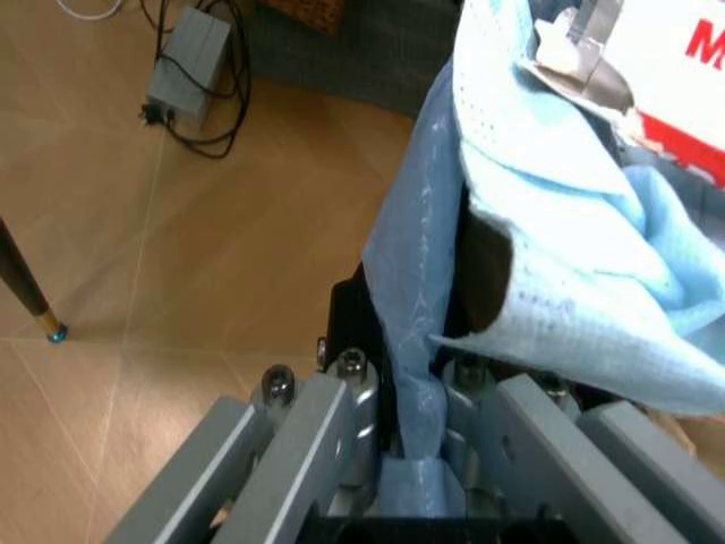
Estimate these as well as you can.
Input: Give the 3D distance separating the point at (62, 460) and the point at (154, 350). Answer in centimeters. Digits only.
Output: 21.0
Input: What's the distance to the point at (154, 350) from the camera position? Answer in centimeters. Digits only.
Output: 78.7
Input: From this vantage point, how far off is the point at (114, 319)? Answer in centimeters. Digits only.
Output: 78.4
Input: Measure the straight-line distance from the point at (122, 134) to the point at (286, 111). Answer in centimeters. Digits only.
Output: 41.1
Input: What's the distance between the point at (114, 319) and the point at (43, 109)? Answer in centimeters. Digits only.
Output: 44.5
Input: Which is farther from the spot the photo was taken from, the point at (43, 109) or the point at (62, 460)?
Output: point at (43, 109)
Input: Is it the point at (122, 134) or the point at (286, 111) that's farther from the camera?
Output: point at (286, 111)
Input: How far away does the point at (51, 186) sit from the point where this was shot? Answer in centimeters. Digits only.
Output: 82.9
